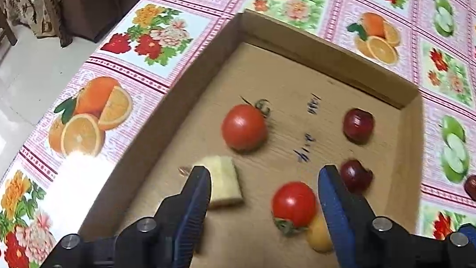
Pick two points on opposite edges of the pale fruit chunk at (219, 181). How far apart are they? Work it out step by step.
True size ≈ 3.5 cm
Edge pixels: (211, 155), (226, 205)
Apparent size = √((226 - 211)² + (205 - 155)²) = 52 px
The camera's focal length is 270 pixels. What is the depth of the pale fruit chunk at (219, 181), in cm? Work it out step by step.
Depth = focal length × true size / apparent size = 270 × 3.5 / 52 = 18.2 cm
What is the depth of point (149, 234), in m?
0.071
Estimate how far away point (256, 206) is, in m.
0.191
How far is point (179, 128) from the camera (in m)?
0.219
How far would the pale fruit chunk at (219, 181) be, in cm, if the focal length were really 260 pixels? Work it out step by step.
Depth = focal length × true size / apparent size = 260 × 3.5 / 52 = 17.5 cm
